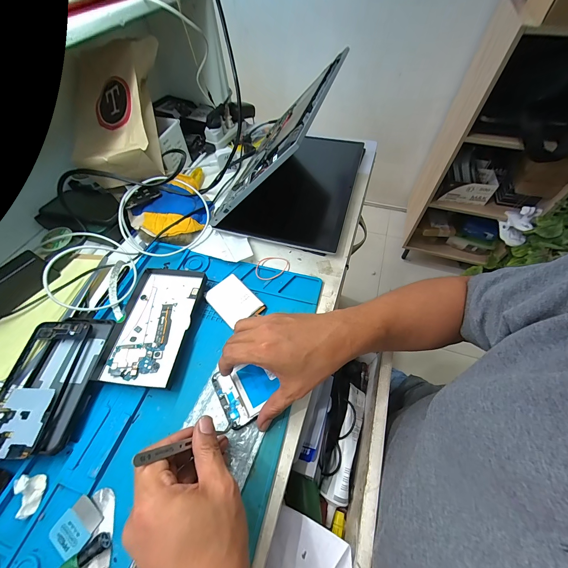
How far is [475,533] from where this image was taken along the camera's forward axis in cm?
20.0

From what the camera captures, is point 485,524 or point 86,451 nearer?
point 485,524

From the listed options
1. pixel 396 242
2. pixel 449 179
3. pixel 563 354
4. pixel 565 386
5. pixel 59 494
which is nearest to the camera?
pixel 565 386

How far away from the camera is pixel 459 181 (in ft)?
3.208

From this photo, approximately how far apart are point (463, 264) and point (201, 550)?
4.847ft

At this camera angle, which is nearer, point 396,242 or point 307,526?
point 307,526

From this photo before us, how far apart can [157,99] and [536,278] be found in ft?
3.284

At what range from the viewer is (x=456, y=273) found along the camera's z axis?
1320 mm

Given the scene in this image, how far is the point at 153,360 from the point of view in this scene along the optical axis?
1.150 ft

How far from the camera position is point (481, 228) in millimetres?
1122

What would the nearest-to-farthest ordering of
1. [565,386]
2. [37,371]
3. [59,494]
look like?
[565,386]
[59,494]
[37,371]

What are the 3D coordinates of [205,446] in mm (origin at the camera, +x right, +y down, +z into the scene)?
(-73, 152, 243)

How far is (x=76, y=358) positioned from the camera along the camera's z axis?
0.350m

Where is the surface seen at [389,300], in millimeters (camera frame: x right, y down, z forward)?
(138, 22, 338)

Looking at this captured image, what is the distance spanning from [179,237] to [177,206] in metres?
0.077

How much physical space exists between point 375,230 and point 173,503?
60.65 inches

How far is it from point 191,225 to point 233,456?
1.258 feet

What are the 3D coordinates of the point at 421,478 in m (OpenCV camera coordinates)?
(0.135, 0.191, 0.255)

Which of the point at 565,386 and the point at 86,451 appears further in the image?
the point at 86,451

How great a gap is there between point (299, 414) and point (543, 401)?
230mm

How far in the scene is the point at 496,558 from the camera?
177mm

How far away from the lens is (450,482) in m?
0.239

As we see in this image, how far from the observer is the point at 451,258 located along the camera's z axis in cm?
124.3
